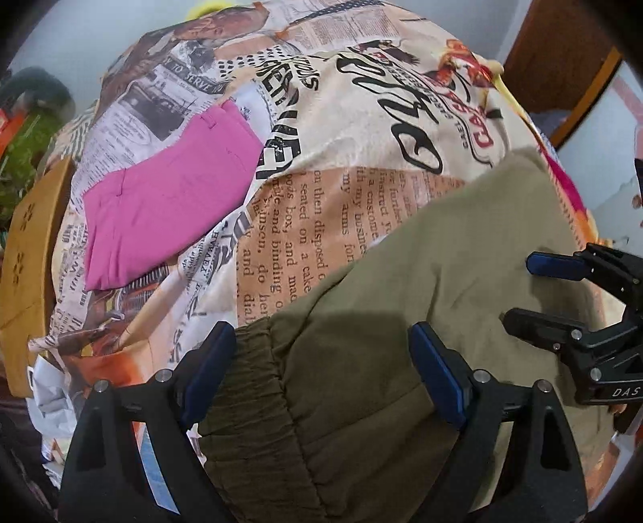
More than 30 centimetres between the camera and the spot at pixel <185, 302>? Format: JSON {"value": false}
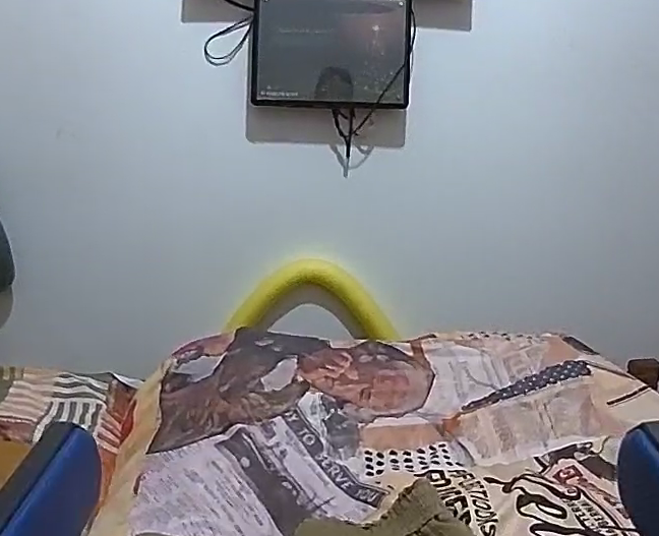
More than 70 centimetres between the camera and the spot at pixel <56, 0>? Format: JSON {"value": true}
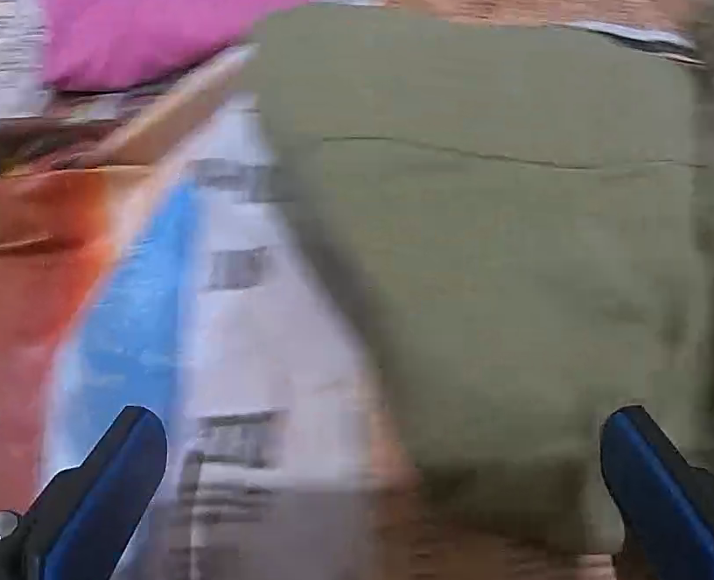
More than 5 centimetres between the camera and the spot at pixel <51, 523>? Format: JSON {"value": true}
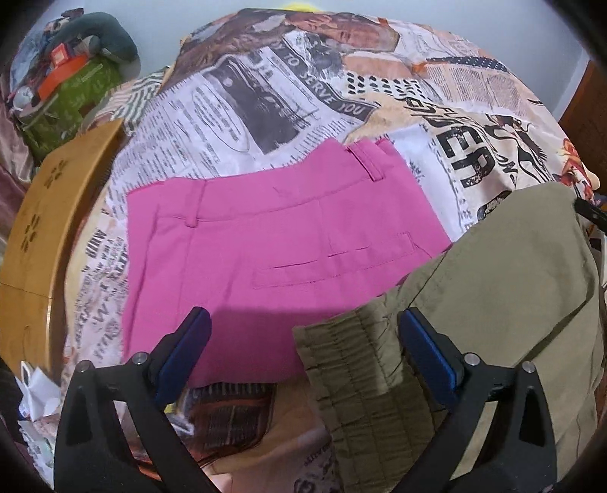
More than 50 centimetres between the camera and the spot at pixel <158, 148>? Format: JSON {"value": false}
